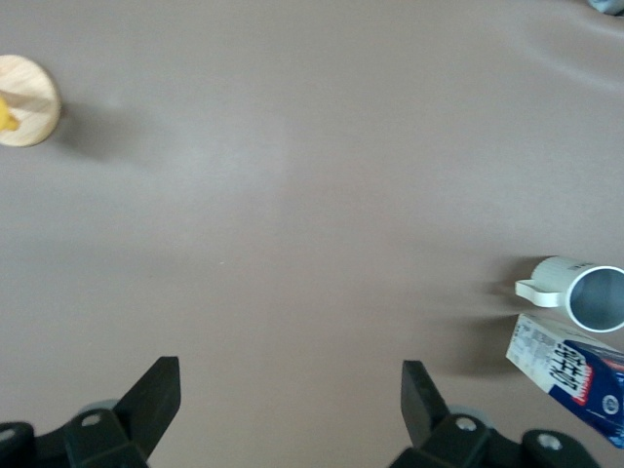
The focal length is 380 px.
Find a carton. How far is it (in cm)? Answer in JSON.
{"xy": [575, 368], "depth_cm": 41.9}
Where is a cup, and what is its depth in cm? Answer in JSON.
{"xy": [586, 290], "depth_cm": 52.0}
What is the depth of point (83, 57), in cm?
55.2
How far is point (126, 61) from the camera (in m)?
0.549
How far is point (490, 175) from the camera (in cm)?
53.3
